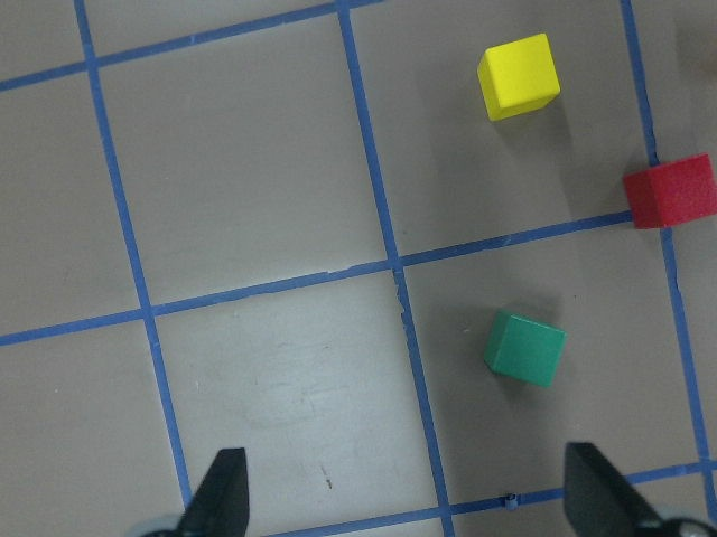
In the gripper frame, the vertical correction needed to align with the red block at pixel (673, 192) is 9 cm up.
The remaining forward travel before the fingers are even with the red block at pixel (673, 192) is 27 cm.
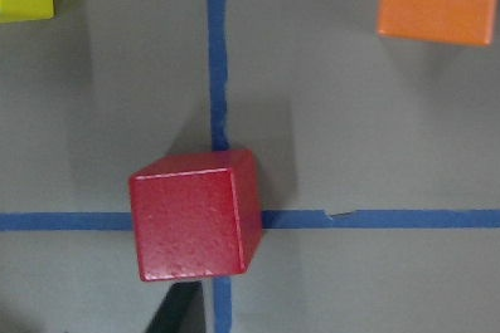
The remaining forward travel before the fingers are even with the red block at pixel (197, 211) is 10 cm.
